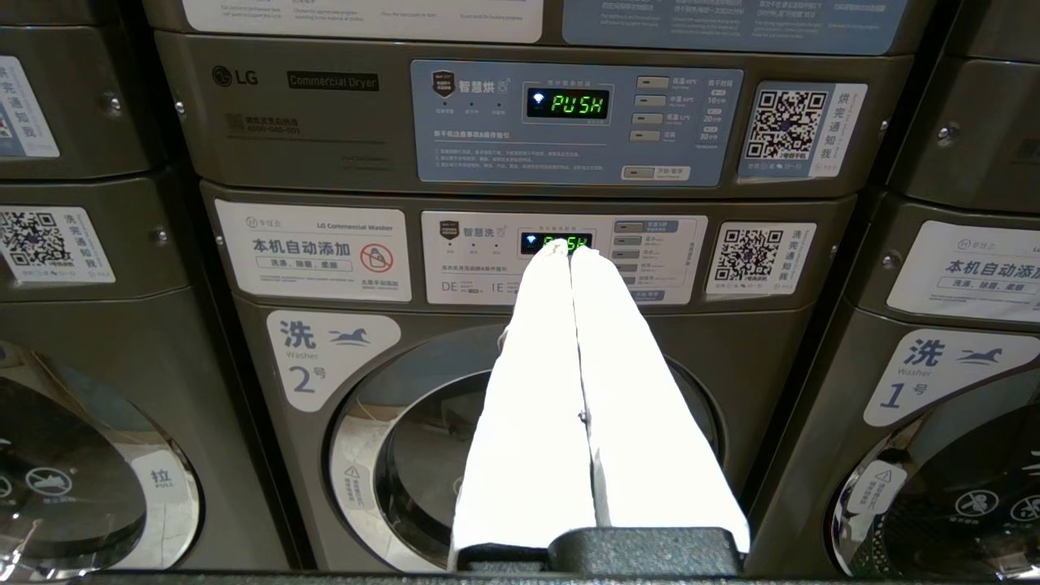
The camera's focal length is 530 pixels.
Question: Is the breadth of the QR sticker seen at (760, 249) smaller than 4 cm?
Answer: no

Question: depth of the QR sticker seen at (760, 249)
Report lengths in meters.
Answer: 0.54 m

